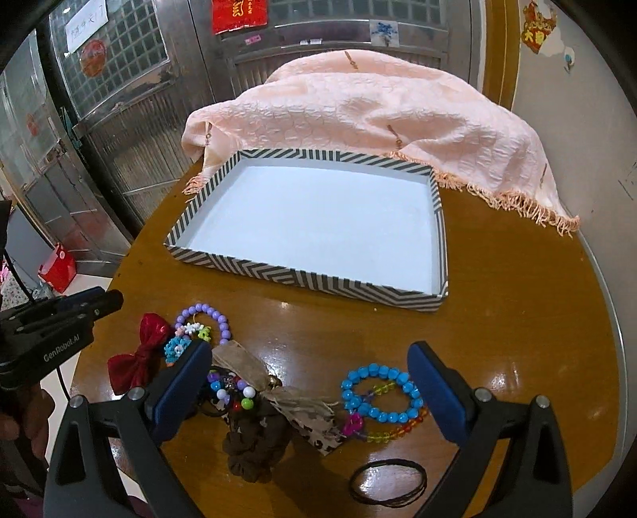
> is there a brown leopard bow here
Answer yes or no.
Yes
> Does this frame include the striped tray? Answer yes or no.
Yes
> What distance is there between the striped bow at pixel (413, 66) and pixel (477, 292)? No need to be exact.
Not in frame
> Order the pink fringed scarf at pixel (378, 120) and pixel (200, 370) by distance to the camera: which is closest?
Pixel (200, 370)
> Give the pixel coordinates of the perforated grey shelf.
No perforated grey shelf in this image
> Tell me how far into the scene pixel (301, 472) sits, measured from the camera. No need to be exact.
Roughly 6 inches
